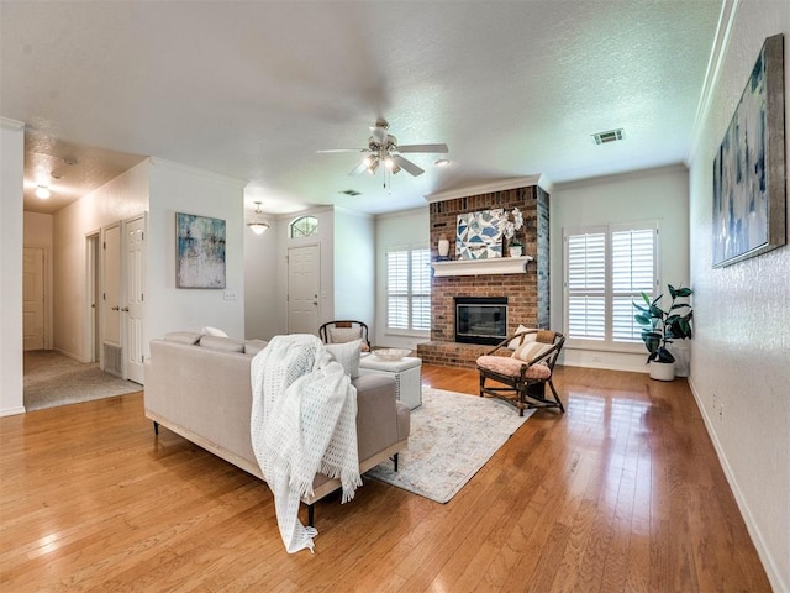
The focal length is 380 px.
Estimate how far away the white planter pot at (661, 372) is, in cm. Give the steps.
Endpoints: (648, 370), (675, 370)
Actual size ~ 34.0 cm
Size in the image = 675 - 648 = 27 px
Depth = focal length * actual size / size in the image = 380 * 34.0 / 27 = 478.5 cm
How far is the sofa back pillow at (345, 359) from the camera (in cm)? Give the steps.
Endpoints: (353, 340), (353, 379)
Actual size ~ 22.4 cm
Size in the image = 379 - 340 = 39 px
Depth = focal length * actual size / size in the image = 380 * 22.4 / 39 = 218.3 cm
